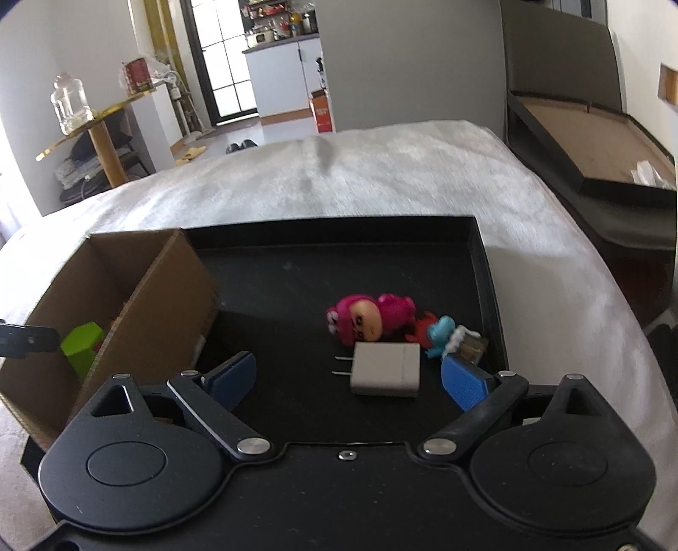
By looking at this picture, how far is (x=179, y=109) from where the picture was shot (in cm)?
246.0

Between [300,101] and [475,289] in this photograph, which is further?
[300,101]

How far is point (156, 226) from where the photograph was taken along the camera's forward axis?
0.46 meters

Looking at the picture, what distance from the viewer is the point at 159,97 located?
6.951 feet

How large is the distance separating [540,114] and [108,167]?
1.34 metres

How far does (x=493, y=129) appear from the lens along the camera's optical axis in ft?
4.54

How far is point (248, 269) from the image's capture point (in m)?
0.32

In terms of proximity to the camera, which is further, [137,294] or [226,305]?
[226,305]

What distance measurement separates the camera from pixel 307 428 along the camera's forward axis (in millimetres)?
190

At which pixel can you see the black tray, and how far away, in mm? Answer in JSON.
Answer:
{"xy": [339, 263], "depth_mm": 301}

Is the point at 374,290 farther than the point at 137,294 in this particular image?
Yes

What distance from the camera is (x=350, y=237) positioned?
0.31m

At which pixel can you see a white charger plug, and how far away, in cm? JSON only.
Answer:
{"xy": [387, 375], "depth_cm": 19.2}

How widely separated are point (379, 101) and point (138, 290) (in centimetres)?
147.3

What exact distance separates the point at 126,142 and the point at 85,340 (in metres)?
1.65

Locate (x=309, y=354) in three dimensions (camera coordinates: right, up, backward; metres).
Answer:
(-0.029, -0.058, -0.233)

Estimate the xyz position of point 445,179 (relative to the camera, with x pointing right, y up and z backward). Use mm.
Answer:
(136, 136, -407)

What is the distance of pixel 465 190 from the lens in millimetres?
381

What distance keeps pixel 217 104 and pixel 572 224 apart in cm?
342.2
